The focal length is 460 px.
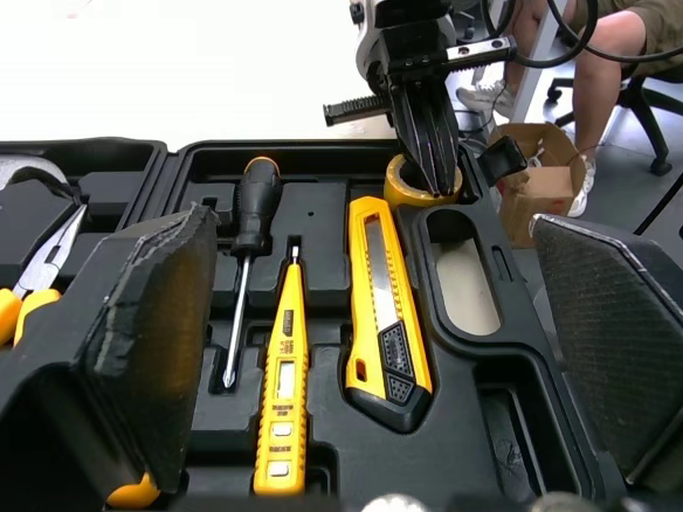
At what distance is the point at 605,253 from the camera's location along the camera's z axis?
0.074 metres

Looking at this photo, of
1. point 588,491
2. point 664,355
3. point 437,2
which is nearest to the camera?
point 664,355

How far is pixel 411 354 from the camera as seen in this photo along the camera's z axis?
0.641 feet

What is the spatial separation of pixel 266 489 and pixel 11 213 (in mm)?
229

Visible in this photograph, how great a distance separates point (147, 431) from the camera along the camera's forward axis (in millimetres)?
64

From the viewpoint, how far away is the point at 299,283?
232 mm

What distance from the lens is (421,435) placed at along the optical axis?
17.0 cm

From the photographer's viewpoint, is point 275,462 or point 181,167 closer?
point 275,462

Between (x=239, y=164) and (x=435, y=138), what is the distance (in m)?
0.130

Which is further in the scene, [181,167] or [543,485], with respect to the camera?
[181,167]

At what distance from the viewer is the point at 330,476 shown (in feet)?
0.559

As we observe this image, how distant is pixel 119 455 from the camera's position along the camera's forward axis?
2.49 inches

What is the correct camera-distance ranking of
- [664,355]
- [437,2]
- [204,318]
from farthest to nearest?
[437,2], [204,318], [664,355]

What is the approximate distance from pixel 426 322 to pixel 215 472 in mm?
106

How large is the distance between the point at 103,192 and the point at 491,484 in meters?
0.265

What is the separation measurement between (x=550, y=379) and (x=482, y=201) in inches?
4.63

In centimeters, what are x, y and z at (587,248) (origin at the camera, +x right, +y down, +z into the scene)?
(4.3, -0.1, 7.9)

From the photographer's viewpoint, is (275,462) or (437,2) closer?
(275,462)

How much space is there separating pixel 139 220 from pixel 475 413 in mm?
207

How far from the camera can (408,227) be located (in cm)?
25.5

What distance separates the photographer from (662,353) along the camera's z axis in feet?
0.203

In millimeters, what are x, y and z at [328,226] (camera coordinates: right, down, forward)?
(-8, -17, 259)

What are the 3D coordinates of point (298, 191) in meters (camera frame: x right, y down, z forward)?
(-0.026, -0.040, 0.282)
